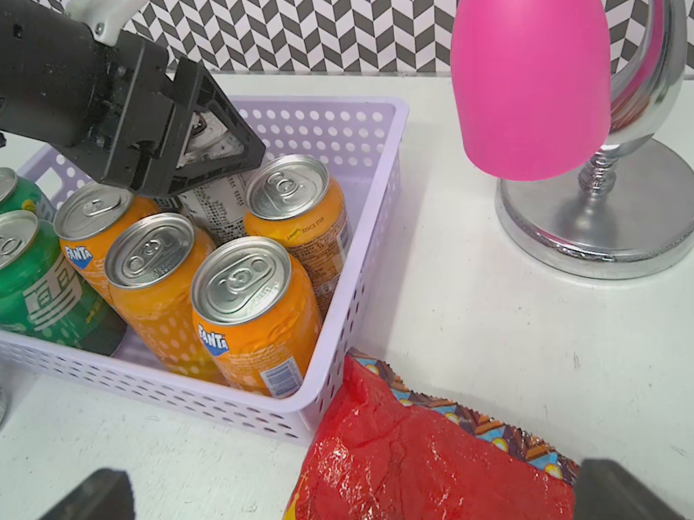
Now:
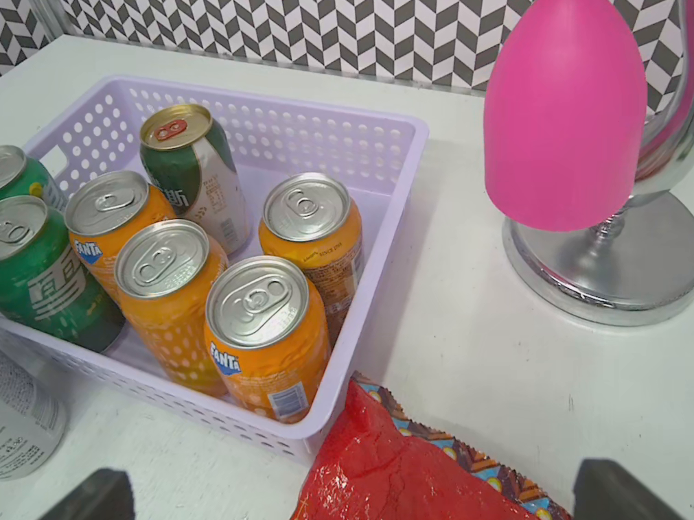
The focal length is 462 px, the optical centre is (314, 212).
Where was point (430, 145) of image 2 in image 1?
[414, 126]
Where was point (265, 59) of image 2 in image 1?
[252, 69]
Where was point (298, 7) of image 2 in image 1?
[278, 14]
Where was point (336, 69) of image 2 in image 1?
[321, 70]
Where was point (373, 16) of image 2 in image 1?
[351, 12]
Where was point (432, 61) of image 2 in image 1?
[414, 49]
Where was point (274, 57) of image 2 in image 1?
[260, 66]
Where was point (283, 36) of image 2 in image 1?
[267, 44]
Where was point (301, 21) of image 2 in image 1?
[282, 27]
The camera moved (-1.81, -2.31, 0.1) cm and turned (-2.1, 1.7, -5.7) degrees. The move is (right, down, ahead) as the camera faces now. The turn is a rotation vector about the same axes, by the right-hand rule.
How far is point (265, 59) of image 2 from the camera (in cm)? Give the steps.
Match in image 1: (252, 69)
Lens distortion: small, but non-square pixels can throw off triangulation
Depth ≈ 62.1 cm
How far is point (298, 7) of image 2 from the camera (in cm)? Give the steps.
Match in image 1: (278, 14)
Lens distortion: small, but non-square pixels can throw off triangulation
Depth ≈ 55.7 cm
